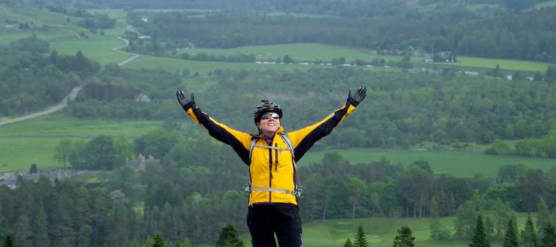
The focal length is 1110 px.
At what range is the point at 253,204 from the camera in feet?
49.8

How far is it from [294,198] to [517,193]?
55601mm

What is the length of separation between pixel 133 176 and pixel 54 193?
12.4 m

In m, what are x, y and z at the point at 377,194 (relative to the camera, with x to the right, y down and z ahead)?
(5.89, 4.23, 66.24)

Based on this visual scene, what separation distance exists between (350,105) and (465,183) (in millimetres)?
55476

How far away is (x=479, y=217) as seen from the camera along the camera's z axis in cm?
4650

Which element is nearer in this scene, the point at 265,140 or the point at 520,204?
the point at 265,140

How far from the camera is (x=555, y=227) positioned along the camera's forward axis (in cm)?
5688

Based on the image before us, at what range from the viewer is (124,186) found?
74.3m

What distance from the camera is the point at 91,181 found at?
7758cm

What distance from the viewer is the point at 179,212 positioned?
205ft

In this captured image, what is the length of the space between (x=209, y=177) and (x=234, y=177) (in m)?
1.73

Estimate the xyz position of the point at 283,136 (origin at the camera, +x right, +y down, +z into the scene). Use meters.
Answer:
(0.08, 0.18, 15.10)

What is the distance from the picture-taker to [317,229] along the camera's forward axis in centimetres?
6132

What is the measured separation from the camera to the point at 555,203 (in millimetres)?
66418

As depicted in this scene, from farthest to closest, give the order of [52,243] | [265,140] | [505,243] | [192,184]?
[192,184] → [52,243] → [505,243] → [265,140]

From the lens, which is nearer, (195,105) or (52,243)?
(195,105)

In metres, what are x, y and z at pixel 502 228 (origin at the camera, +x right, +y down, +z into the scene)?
(11.78, 5.52, 58.55)

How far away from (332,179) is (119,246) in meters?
16.1

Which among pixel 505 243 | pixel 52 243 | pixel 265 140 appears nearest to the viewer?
pixel 265 140

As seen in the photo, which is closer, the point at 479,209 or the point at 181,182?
the point at 479,209

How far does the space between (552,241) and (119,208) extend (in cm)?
2803

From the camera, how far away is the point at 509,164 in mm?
79849
